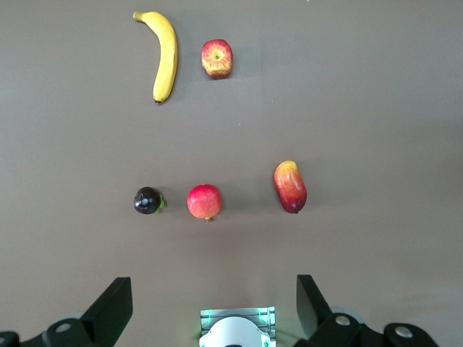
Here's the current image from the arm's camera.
To slide the banana away from the centre of the photo, which side of it should I push, left or right?
right

If this photo were cut into a left photo and a right photo, which one, right or left, would the banana mostly be missing from?
right

